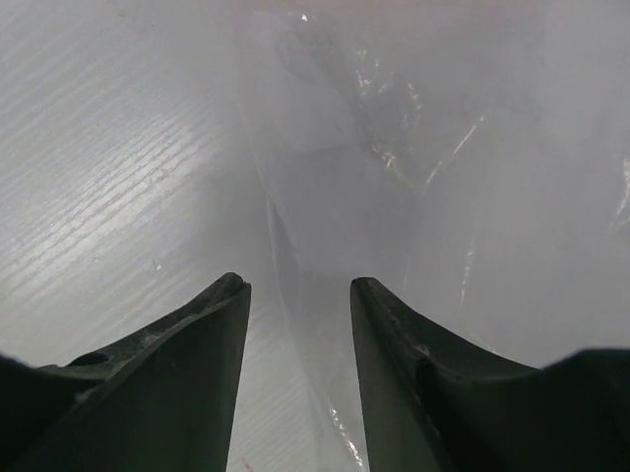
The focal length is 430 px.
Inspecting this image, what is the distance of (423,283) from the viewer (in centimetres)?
21.1

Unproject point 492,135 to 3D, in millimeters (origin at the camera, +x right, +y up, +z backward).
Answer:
(84, 48, -201)

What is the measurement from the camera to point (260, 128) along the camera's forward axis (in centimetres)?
18.1

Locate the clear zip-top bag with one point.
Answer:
(482,177)

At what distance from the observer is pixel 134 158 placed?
17.4 cm

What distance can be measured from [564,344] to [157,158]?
0.756 ft

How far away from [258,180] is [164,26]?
0.235ft

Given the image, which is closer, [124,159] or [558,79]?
[124,159]

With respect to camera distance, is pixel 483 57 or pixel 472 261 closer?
pixel 483 57

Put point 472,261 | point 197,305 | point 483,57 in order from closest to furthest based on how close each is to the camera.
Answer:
point 197,305
point 483,57
point 472,261

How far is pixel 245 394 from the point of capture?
0.206 meters

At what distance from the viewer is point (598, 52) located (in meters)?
0.202

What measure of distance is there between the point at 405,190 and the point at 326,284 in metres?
0.058

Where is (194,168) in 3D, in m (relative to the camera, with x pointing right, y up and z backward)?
(-0.051, 0.029, -0.180)

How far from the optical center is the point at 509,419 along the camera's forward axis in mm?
41

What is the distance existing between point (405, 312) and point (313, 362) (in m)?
0.109

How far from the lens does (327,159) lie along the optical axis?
0.189 meters

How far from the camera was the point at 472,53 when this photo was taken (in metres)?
0.192
